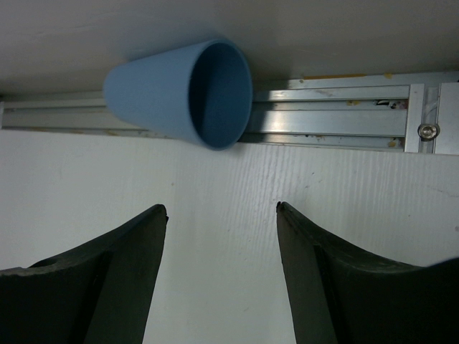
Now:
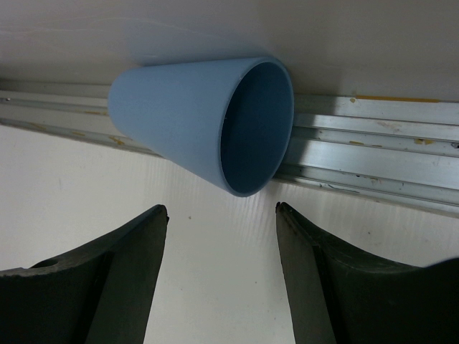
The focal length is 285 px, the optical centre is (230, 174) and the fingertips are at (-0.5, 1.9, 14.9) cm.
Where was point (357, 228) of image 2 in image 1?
[306, 172]
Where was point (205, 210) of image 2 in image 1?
[185, 176]
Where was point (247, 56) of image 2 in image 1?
[207, 40]
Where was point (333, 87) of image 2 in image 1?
[286, 71]
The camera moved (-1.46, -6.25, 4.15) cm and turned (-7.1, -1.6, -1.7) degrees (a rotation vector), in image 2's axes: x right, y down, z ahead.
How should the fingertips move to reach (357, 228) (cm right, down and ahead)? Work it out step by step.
In image 1: (306, 172)
Lens distortion: small
Corrected for the turn = (306, 172) rotated by (7.1, 1.6, 1.7) degrees = (316, 139)
Parallax in y = 139 - 228 = -89 px
Pixels from centre = 139 - 174 = -35 px
Depth = (focal length * move down - pixels from centre * move ahead) / parallax = (285 * (-6.25) - (-35) * 4.15) / (-89) = (-1781.25 - (-145.25)) / (-89) = -1636 / (-89) = 18.4 cm
Right of the camera ≈ 8.3 cm
Down from the camera ≈ 3.6 cm
Offset = (right, down, depth) - fingertips = (8.3, 3.6, 18.4) - (-0.5, 1.9, 14.9) = (8.8, 1.7, 3.5) cm
Between the fingers? no
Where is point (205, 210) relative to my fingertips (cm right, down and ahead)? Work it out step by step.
In image 1: (185, 176)
Lens distortion: small
Corrected for the turn = (185, 176) rotated by (7.1, 1.6, 1.7) degrees = (193, 139)
Parallax in y = 139 - 210 = -71 px
Pixels from centre = 139 - 174 = -35 px
Depth = (focal length * move down - pixels from centre * move ahead) / parallax = (285 * (-6.25) - (-35) * 4.15) / (-71) = (-1781.25 - (-145.25)) / (-71) = -1636 / (-71) = 23.0 cm
Right of the camera = (x - centre x) * depth / focal length = (205 - 230) * 23.0 / 285 = -2.0 cm
Down from the camera = (y - centre y) * depth / focal length = (210 - 174) * 23.0 / 285 = 2.9 cm
Offset = (right, down, depth) - fingertips = (-2.0, 2.9, 23.0) - (-0.5, 1.9, 14.9) = (-1.5, 1.0, 8.1) cm
Between the fingers? no
